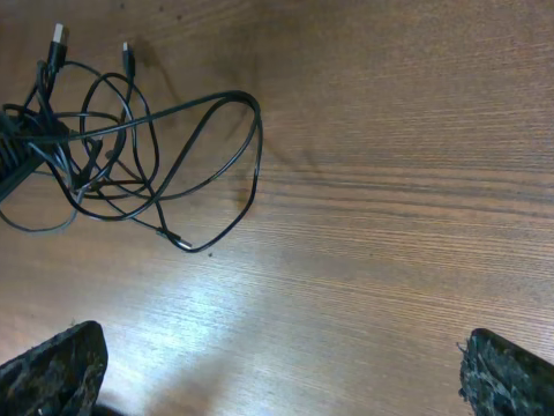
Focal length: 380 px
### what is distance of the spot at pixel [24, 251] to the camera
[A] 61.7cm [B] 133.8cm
A

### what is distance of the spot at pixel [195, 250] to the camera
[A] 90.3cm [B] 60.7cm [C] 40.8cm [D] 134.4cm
C

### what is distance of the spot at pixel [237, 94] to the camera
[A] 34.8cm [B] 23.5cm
A

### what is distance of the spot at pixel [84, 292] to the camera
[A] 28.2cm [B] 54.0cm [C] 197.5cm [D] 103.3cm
B

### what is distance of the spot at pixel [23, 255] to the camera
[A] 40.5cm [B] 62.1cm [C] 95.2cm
B

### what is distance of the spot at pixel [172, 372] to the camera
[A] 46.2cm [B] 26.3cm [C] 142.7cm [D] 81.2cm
A

